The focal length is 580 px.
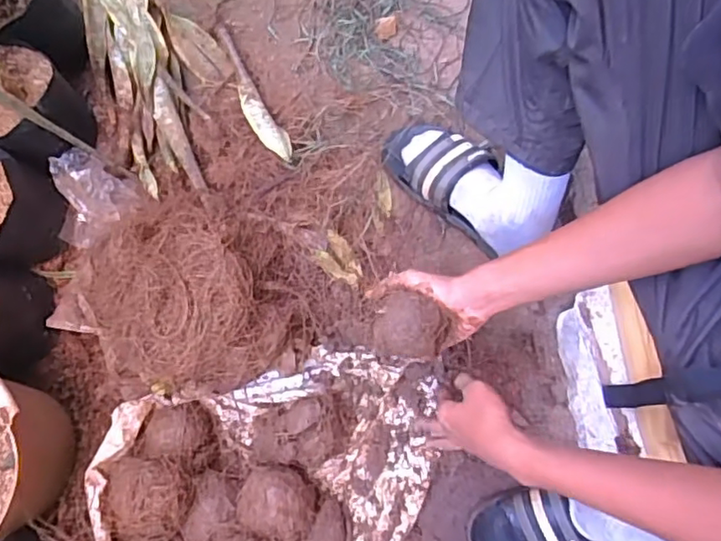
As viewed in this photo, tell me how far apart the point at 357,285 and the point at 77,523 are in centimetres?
50.6

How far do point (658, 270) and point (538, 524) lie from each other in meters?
0.389

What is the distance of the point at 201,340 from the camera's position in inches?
28.13

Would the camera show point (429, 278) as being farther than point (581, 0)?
Yes

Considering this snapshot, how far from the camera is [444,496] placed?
2.584 feet

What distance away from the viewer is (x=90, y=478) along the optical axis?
74.7 cm

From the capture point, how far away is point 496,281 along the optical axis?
60.0cm

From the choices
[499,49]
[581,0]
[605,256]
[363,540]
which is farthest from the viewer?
[363,540]

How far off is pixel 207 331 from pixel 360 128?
0.388 meters

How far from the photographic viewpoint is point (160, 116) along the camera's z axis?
891 millimetres

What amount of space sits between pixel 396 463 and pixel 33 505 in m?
0.488

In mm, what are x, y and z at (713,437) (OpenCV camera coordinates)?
(280, 133, 487)

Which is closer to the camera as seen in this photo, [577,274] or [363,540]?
[577,274]

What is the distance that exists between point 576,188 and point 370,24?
15.76 inches

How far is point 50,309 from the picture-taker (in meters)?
0.834

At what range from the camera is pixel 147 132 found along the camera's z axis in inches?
35.72

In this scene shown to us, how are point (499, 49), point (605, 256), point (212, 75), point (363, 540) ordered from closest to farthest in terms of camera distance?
1. point (605, 256)
2. point (499, 49)
3. point (363, 540)
4. point (212, 75)

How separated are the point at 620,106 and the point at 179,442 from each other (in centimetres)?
62.1

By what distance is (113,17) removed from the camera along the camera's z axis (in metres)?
0.898

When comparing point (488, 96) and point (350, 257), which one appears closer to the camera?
point (488, 96)

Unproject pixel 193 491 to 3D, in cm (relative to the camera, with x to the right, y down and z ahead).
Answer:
(-21.0, 27.7, 72.1)

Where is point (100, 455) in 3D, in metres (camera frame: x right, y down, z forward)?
(-0.345, 0.244, 0.752)

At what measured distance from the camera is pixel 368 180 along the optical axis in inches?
32.88
